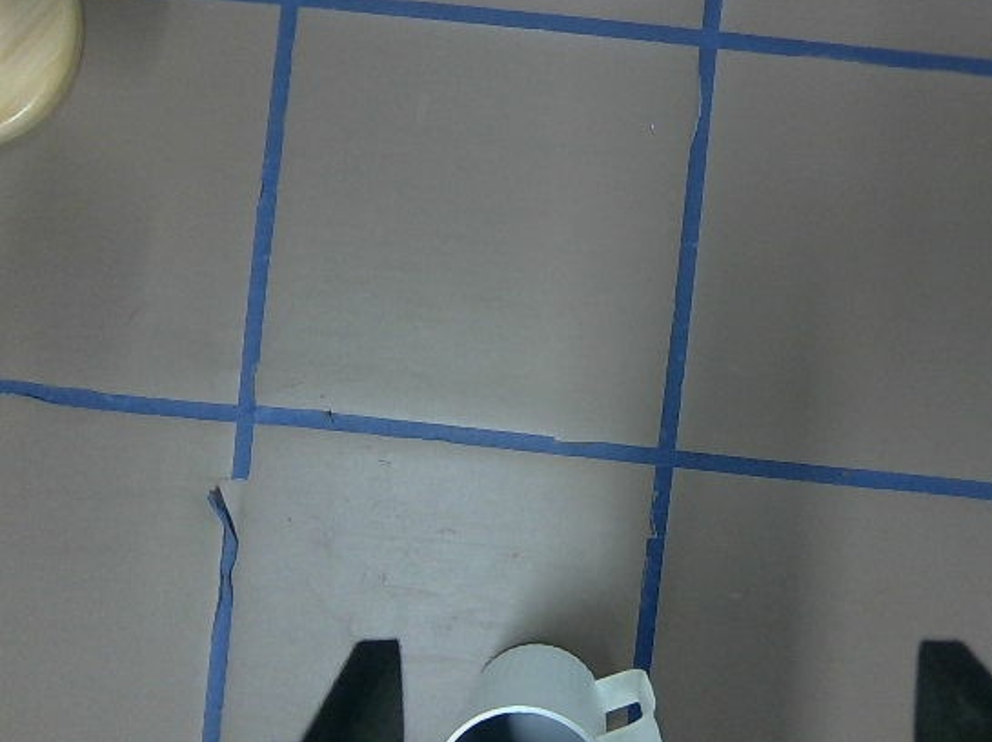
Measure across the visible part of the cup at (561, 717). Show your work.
Physical size ≈ 9.7 cm
Endpoints: (466, 717), (654, 717)
Apparent size = 654 - 466 = 188 px
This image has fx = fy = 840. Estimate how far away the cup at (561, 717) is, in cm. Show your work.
Depth = focal length · physical size / apparent size = 840 · 9.7 / 188 = 43.3 cm
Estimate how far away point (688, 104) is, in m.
0.478
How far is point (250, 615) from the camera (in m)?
0.482
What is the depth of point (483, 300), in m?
0.480
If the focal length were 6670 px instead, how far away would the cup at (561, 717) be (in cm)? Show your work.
Depth = focal length · physical size / apparent size = 6670 · 9.7 / 188 = 344.1 cm
